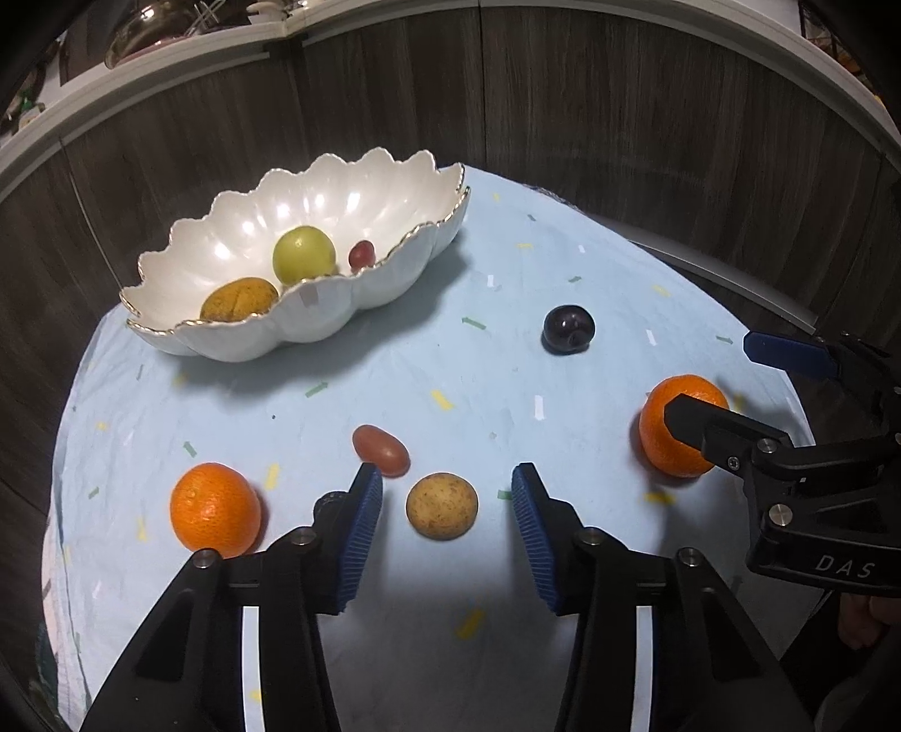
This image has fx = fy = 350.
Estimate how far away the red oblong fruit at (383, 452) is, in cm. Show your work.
Real size ≈ 3.0 cm
Endpoints: (353, 431), (408, 470)
Size in pixels = √((408 − 353)² + (470 − 431)²) = 67 px
Depth = focal length × real size / size in pixels = 350 × 3.0 / 67 = 15.7 cm
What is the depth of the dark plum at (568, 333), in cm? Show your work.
Real size ≈ 2.8 cm
Endpoints: (568, 304), (568, 355)
Size in pixels = 355 − 304 = 51 px
Depth = focal length × real size / size in pixels = 350 × 2.8 / 51 = 19.2 cm
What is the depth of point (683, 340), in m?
0.187
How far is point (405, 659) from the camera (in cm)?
9.8
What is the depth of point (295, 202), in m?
0.306
